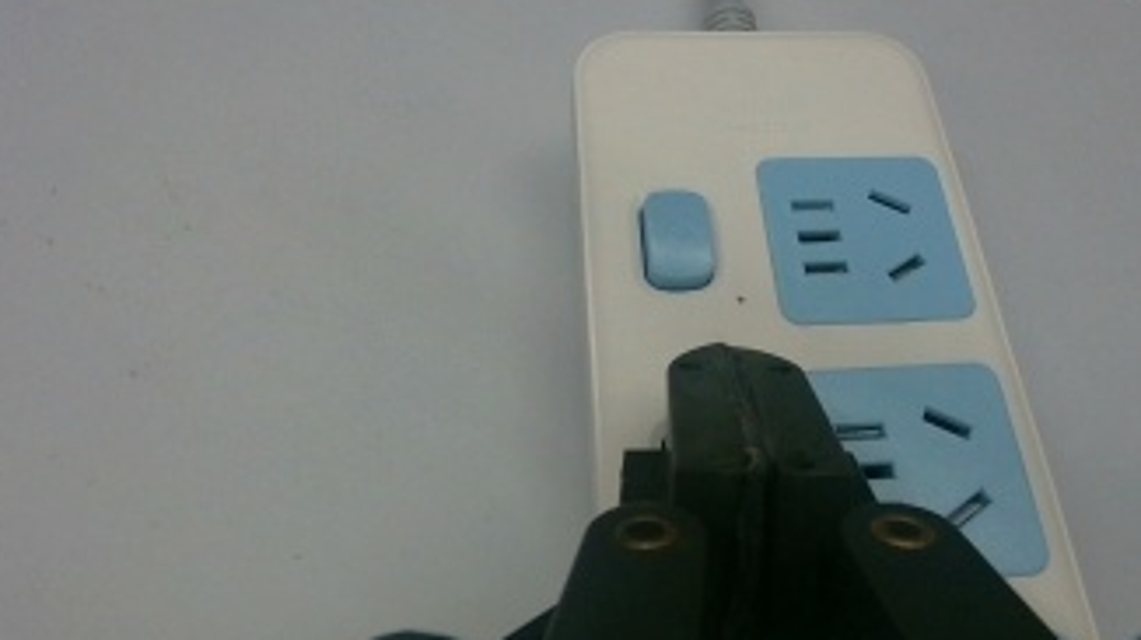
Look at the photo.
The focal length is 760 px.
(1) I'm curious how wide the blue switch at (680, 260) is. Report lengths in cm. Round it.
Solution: I'd put it at 1 cm.
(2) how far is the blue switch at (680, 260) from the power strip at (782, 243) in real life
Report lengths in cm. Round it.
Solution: That's roughly 2 cm.
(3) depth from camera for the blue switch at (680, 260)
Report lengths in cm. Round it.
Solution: 12 cm.
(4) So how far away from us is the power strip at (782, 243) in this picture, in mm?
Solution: I'd say 129 mm.
